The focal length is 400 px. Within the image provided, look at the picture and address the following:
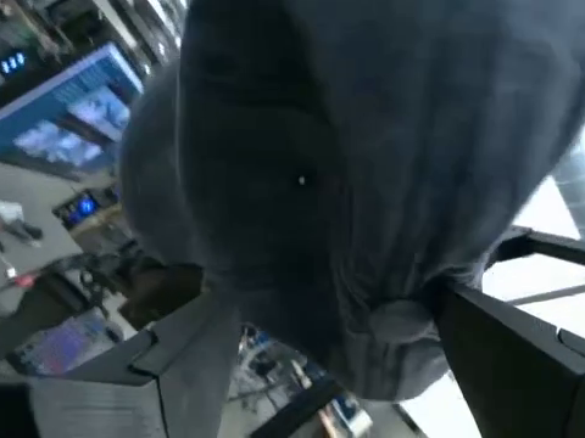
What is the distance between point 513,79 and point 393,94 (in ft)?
0.08

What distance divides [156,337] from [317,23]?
2.77 inches

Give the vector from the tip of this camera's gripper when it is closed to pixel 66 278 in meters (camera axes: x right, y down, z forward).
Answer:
(-0.356, 0.070, 0.494)

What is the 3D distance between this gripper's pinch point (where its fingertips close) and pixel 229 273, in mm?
32

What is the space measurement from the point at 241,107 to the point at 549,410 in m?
0.09

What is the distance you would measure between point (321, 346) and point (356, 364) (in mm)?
12

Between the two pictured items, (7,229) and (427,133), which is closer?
(427,133)

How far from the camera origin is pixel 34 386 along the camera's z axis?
36 millimetres

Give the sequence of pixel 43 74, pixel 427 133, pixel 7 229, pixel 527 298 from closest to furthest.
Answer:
1. pixel 427 133
2. pixel 527 298
3. pixel 43 74
4. pixel 7 229

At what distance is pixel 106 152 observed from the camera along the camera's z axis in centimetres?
143.0

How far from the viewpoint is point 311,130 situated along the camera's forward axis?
0.320 feet

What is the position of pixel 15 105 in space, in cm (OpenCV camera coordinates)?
(-60.3, -24.8, 86.6)

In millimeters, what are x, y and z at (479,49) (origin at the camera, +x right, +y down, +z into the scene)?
(38, -34, 78)

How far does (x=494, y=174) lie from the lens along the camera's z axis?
87 mm

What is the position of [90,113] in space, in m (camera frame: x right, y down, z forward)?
(-0.555, -0.290, 1.095)

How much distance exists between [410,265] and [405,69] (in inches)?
1.79

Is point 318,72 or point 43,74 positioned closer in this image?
point 318,72

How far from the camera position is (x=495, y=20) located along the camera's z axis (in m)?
0.08

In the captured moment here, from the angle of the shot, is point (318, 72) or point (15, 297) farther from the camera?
point (15, 297)

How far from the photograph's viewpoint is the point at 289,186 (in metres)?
0.10

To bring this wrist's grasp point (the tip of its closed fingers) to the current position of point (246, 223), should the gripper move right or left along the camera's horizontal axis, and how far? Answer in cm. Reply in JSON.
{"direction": "left", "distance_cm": 2.5}

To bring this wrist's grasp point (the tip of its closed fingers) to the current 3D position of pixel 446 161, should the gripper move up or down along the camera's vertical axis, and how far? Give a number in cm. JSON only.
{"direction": "up", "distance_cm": 3.3}

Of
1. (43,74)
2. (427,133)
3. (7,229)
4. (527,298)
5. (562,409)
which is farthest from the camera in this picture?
(7,229)

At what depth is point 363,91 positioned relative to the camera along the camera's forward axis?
8.5cm

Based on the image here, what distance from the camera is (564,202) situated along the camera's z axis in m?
1.76

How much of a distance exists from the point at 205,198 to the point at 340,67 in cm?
5.0

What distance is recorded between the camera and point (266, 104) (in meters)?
0.10
